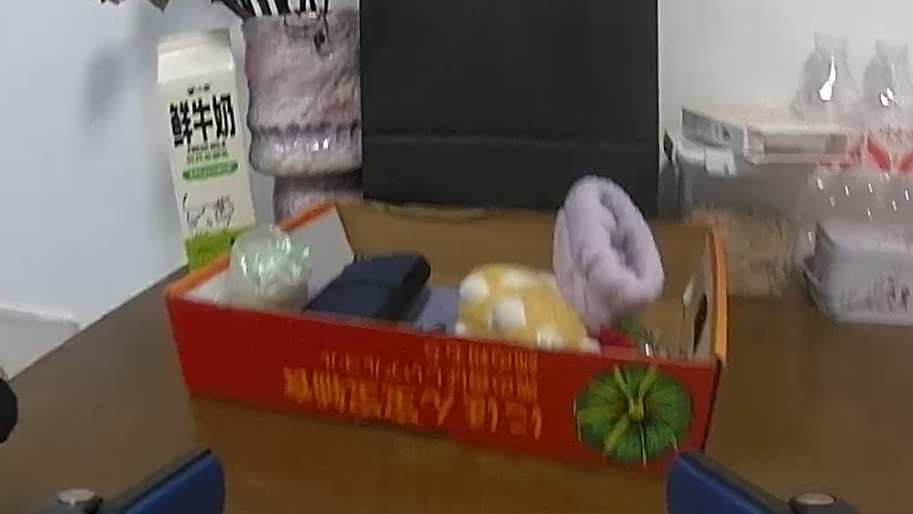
Input: Looking at the gripper camera image, is the fluffy lilac scrunchie at x=606, y=257 wider than 1 in? (yes/no)
Output: Yes
Input: To get the fluffy lilac scrunchie at x=606, y=257 to the horizontal middle of the wrist-camera image, which way does it need to be moved sideways?
Output: left
Input: Along the camera's axes, how far is it from the yellow plush toy at x=509, y=301 to the fluffy lilac scrunchie at x=606, y=257 in each of left/right, up/down and forward/back? Report lengths in inches. Positive means left and down and forward.
Output: -2.3, -1.0, 0.4
